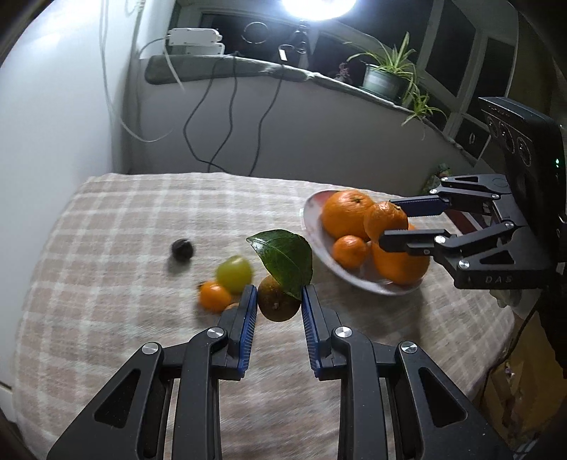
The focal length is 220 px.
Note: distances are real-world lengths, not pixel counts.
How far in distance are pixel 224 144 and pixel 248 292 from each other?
52.5 cm

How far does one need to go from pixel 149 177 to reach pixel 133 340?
24.7 cm

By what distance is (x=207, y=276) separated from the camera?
0.647ft

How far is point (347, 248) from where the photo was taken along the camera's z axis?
0.711 feet

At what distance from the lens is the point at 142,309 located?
5.99 inches

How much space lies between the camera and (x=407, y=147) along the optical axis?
0.687 meters

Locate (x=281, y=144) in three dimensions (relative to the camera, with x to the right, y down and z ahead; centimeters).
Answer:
(0.6, -26.3, 59.4)

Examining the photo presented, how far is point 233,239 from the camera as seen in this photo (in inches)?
9.40

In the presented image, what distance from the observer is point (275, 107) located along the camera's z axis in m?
0.503

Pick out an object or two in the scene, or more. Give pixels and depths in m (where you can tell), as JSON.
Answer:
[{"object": "power strip", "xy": [195, 37]}, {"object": "brownish-orange fruit", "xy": [277, 301], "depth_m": 0.110}, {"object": "green leaf", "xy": [285, 257], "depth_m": 0.105}, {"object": "plate", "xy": [311, 211], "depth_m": 0.262}]

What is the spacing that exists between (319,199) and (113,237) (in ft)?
0.859

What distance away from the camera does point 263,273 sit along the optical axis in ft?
0.710

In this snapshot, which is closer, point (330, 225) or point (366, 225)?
point (366, 225)

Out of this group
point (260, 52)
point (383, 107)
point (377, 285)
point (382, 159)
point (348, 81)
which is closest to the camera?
point (377, 285)

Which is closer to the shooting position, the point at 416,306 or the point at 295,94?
the point at 416,306

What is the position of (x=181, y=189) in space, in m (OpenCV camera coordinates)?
(-0.138, -0.065, 0.280)

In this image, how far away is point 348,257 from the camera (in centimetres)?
21.6

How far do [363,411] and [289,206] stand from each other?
0.281 meters
